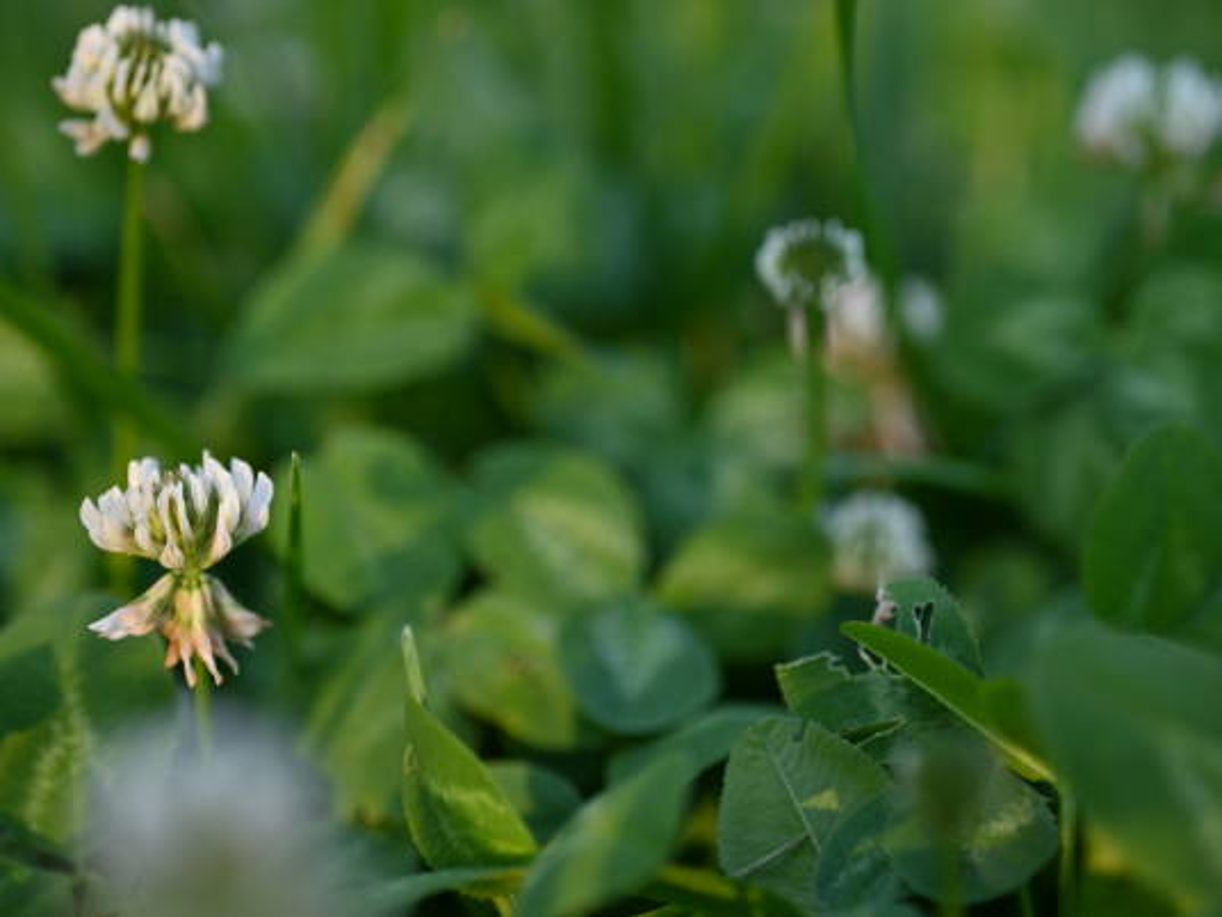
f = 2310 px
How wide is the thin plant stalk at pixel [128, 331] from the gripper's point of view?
0.2cm
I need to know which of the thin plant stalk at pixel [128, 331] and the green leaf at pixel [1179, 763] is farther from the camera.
the thin plant stalk
